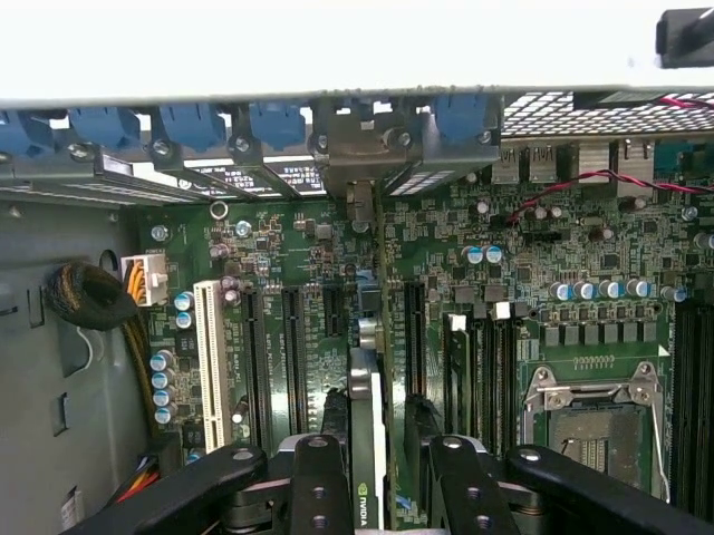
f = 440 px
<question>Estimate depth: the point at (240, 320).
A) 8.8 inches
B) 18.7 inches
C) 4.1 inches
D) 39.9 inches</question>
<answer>A)</answer>
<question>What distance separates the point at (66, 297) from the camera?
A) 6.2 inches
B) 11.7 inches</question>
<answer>A)</answer>
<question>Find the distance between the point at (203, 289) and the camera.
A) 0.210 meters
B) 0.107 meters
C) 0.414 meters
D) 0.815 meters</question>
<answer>A)</answer>
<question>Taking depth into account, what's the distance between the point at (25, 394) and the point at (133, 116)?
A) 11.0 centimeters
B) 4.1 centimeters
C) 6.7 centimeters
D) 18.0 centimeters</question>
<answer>A)</answer>
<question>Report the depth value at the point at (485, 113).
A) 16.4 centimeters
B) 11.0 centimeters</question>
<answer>B)</answer>
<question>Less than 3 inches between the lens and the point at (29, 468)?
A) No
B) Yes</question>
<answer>A)</answer>
